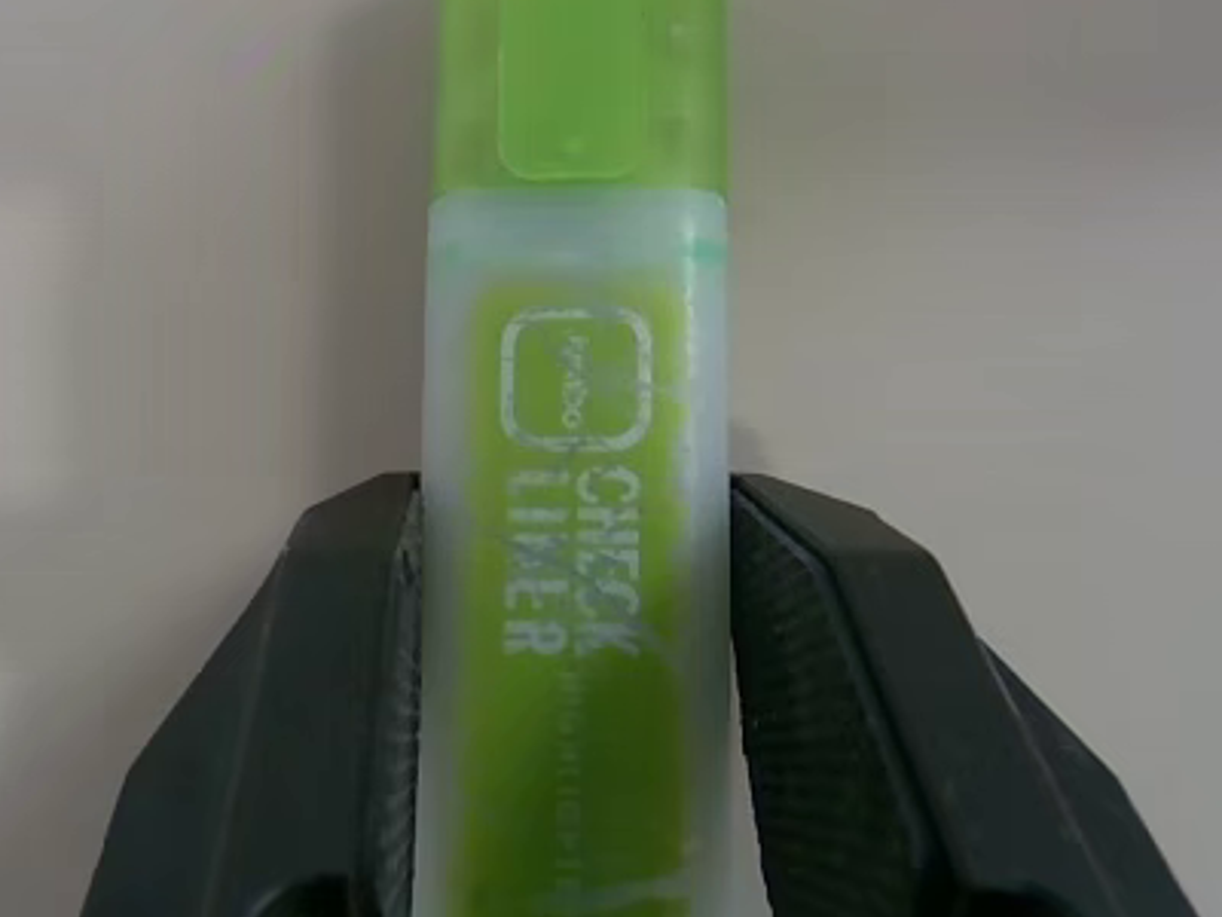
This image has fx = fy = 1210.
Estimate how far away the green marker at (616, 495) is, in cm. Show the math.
Actual size ≈ 2.2 cm
Edges: (426, 495), (725, 495)
Apparent size = 725 - 426 = 299 px
Distance = focal length * actual size / apparent size = 1210 * 2.2 / 299 = 8.9 cm
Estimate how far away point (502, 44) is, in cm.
9.6
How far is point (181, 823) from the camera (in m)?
0.064
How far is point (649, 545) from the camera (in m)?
0.088
